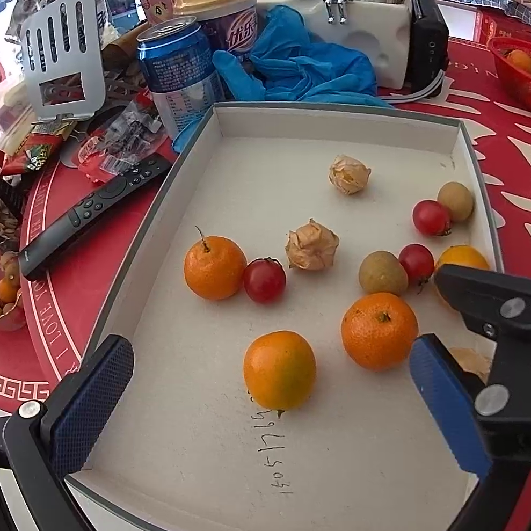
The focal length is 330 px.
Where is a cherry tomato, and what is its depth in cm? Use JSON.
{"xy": [265, 278], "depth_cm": 17.4}
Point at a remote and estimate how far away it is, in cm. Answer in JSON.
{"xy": [38, 256], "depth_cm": 21.9}
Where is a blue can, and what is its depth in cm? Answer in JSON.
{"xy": [175, 55], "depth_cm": 22.1}
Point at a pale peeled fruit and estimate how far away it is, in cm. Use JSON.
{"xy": [381, 271], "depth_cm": 16.4}
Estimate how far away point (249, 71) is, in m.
0.29
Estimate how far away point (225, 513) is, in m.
0.12
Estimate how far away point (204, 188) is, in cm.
24.9
